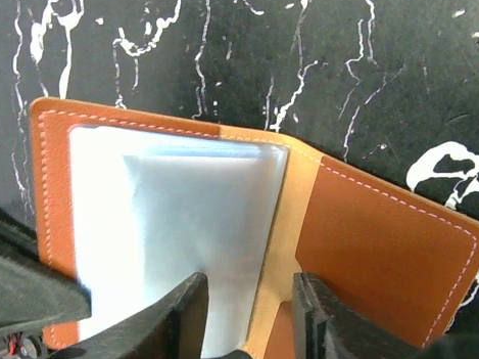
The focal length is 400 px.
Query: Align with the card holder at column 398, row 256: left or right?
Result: right
